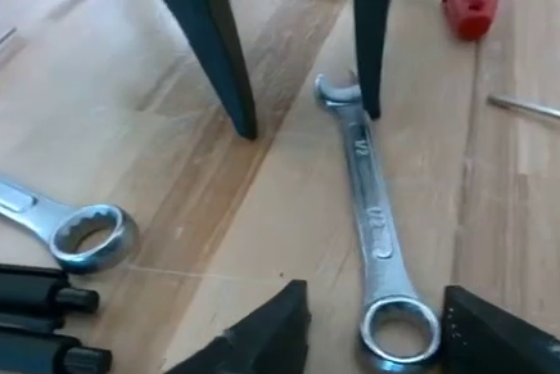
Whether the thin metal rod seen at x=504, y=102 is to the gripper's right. yes
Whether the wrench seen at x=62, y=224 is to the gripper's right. no
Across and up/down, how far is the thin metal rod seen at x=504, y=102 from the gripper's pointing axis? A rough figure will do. right: 54 mm, up: 46 mm
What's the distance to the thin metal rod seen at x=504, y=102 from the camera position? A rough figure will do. approx. 161 mm
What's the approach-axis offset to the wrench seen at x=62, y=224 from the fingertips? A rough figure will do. approx. 9 mm
